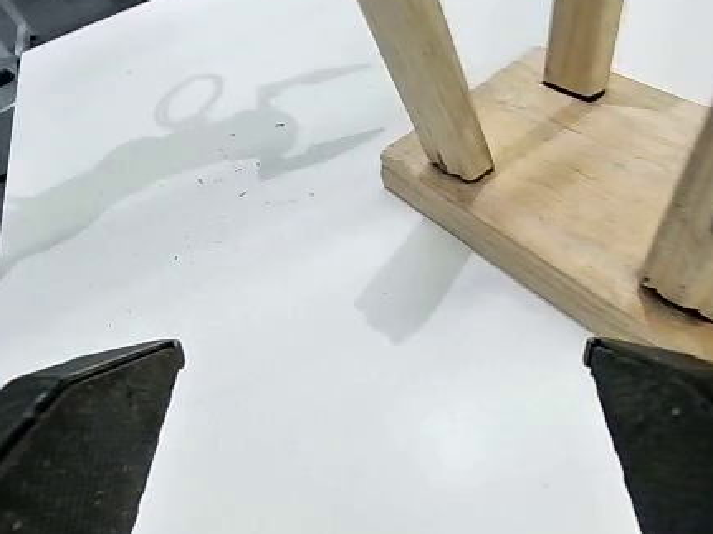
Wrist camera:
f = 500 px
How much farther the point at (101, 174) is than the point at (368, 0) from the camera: 20.8 centimetres.
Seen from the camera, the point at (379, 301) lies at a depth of 27.2 centimetres.
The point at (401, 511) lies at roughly 19.8 centimetres from the camera.
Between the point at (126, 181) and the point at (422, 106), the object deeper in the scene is the point at (126, 181).
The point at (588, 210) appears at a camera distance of 24.6 centimetres.
